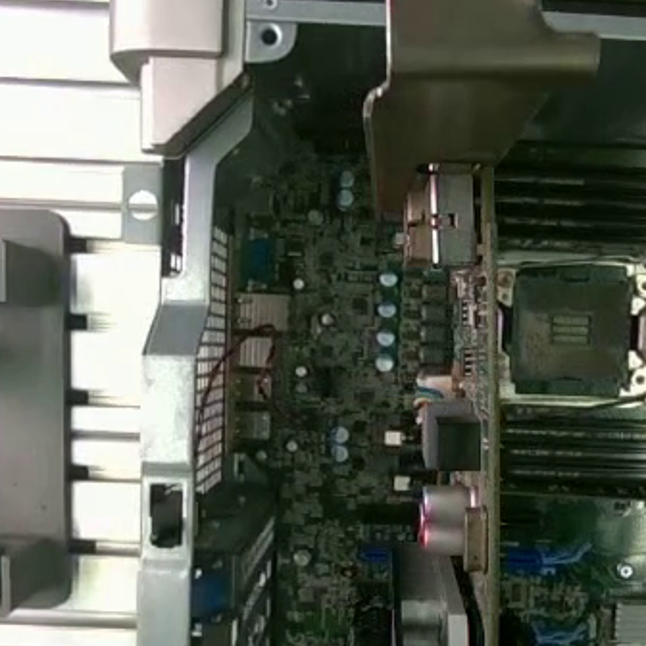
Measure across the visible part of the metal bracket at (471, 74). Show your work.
True size ≈ 2.6 cm
Edges: (389, 74), (593, 74)
Size in the image = 593 − 389 = 204 px
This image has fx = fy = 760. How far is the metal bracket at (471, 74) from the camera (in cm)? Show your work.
Distance = focal length × true size / size in the image = 760 × 2.6 / 204 = 9.7 cm
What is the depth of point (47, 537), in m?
0.393
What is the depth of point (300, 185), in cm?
37.0
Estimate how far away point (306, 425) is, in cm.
37.7
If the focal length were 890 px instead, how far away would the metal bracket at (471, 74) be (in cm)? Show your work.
Distance = focal length × true size / size in the image = 890 × 2.6 / 204 = 11.3 cm
